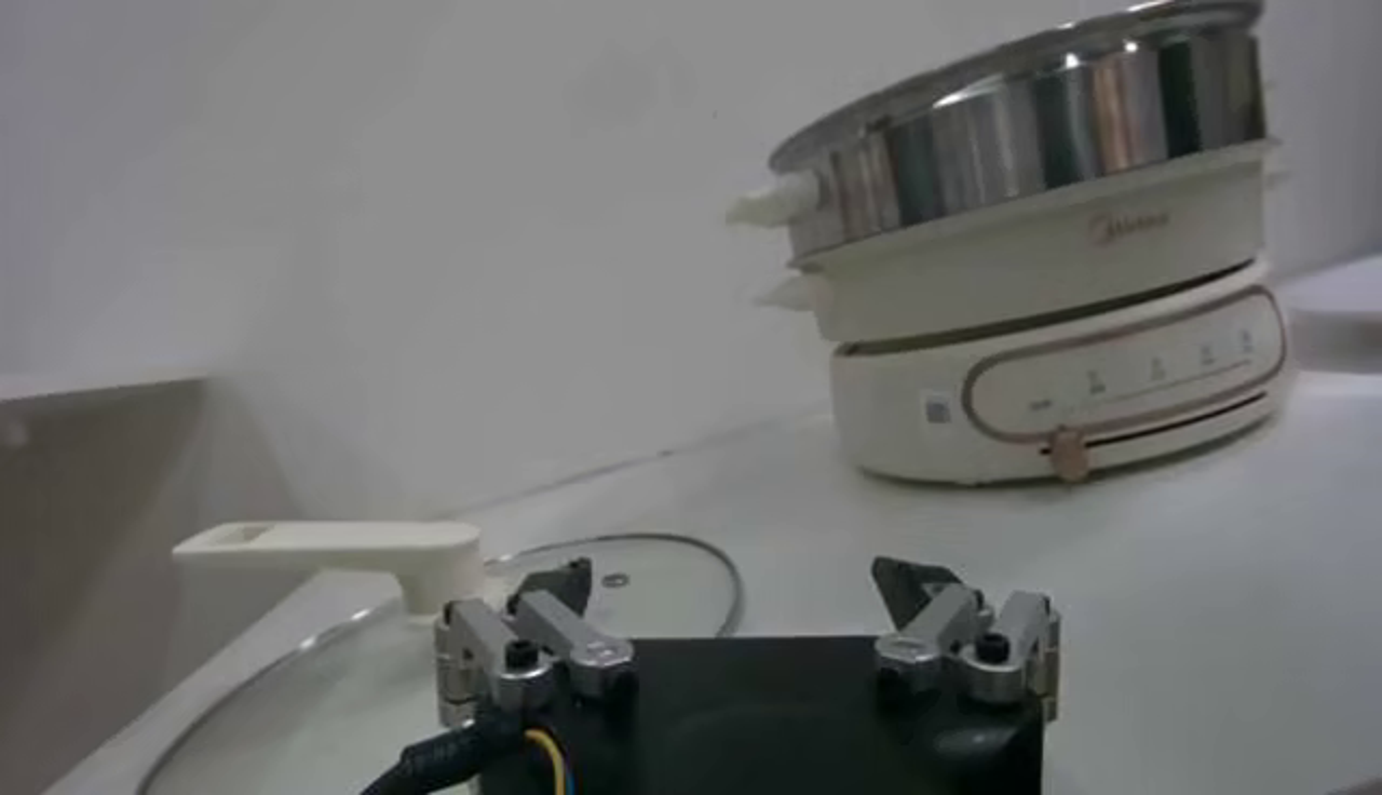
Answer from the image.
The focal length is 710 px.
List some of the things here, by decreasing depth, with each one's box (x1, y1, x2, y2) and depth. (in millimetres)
- white electric cooker: [730, 0, 1289, 484]; 352 mm
- glass pot lid: [140, 534, 743, 795]; 344 mm

